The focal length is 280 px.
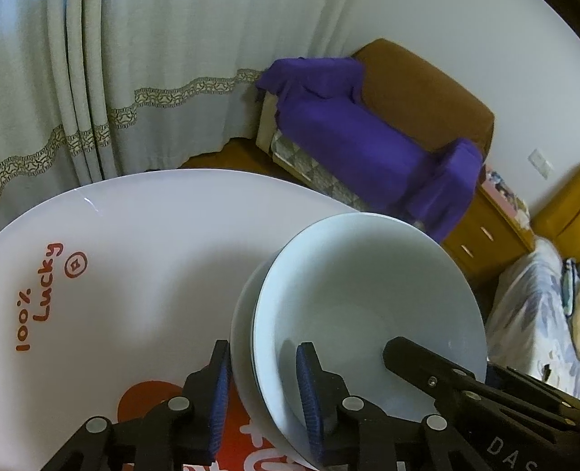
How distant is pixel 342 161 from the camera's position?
944mm

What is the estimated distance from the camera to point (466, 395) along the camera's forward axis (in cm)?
9.5

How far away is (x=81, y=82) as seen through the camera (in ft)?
1.481

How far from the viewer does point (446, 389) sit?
110 millimetres

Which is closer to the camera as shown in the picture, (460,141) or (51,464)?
(51,464)

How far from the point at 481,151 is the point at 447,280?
4.015ft

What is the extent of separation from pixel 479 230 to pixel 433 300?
1.213 m

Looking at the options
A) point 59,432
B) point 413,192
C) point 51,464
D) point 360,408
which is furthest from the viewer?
point 413,192

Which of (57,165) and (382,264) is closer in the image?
(382,264)

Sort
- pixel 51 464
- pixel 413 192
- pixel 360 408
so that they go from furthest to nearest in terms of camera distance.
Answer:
pixel 413 192 > pixel 360 408 > pixel 51 464

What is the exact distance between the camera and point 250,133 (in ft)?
4.017

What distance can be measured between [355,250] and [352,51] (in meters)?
1.397

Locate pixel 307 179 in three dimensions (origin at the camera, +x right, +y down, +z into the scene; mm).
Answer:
(67, -210, 1078)

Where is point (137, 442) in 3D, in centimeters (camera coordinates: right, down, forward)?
(-3.8, 5.1, 5.1)

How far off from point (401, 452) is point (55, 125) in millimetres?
825

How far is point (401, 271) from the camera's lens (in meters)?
0.156

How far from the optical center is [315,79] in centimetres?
98.7

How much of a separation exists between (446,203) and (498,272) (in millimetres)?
645

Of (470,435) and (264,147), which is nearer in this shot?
(470,435)

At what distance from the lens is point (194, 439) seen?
0.059 meters

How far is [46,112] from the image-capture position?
45.4 cm

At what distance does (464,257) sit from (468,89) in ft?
2.620

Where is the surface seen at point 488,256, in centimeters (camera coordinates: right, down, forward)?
(93.4, 6.0, 111.5)
